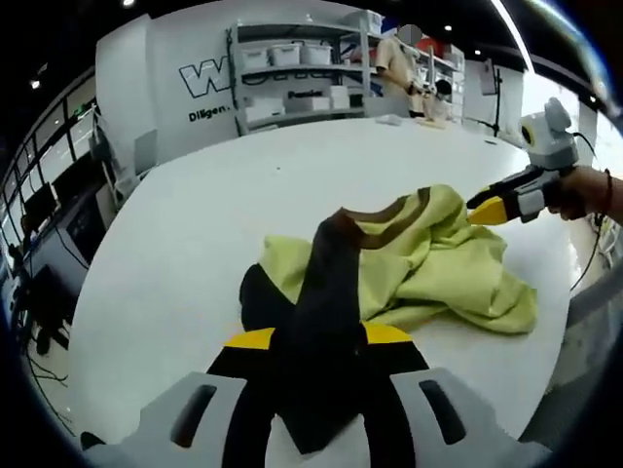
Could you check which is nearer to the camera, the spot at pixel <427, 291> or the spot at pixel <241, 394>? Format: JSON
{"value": "spot at pixel <241, 394>"}
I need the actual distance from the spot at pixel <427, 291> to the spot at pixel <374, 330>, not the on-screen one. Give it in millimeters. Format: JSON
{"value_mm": 70}
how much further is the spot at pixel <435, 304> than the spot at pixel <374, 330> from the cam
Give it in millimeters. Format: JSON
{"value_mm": 49}
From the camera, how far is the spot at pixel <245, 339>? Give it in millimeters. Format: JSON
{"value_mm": 87}
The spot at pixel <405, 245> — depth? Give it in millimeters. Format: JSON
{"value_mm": 164}
